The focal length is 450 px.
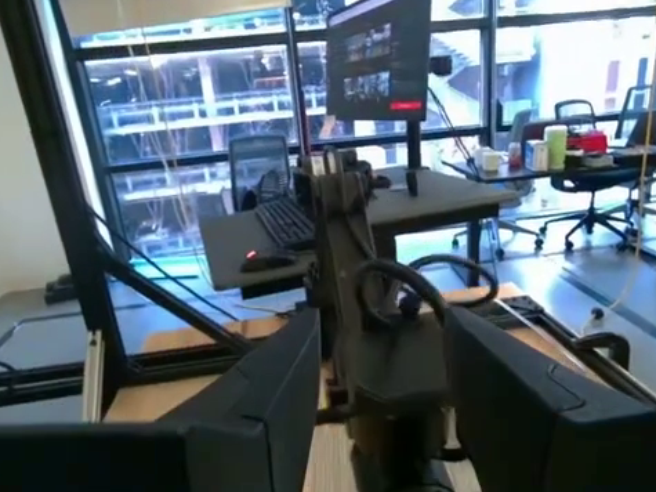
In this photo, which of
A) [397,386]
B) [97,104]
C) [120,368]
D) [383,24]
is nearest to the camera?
[397,386]

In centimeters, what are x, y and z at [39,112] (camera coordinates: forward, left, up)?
(58.9, 37.5, 17.3)

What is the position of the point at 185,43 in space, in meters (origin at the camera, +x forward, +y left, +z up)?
(3.350, 1.054, 1.503)

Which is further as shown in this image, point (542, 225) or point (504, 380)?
point (542, 225)

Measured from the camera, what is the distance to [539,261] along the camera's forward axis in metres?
3.200

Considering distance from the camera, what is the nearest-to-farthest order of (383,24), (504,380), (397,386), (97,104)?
(504,380) < (397,386) < (383,24) < (97,104)

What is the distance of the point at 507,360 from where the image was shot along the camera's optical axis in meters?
0.074

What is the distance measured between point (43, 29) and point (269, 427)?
699 mm

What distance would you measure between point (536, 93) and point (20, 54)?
3.626 metres

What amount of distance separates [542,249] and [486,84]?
1.332 metres

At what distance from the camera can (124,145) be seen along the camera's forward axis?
3.512m

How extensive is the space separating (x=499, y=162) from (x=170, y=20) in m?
2.482

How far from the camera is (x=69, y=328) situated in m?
2.949

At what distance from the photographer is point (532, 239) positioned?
11.835ft

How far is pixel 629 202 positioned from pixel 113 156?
156.70 inches

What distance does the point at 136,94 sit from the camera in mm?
3423

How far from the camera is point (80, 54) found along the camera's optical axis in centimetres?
329.2

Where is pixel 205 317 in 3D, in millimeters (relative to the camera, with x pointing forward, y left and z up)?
(715, 194, -113)

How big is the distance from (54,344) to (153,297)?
2.540 metres

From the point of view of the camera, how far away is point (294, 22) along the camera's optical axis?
3.350m

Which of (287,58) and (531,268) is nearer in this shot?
(531,268)

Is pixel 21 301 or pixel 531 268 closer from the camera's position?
pixel 531 268

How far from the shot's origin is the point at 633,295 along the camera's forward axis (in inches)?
102.30
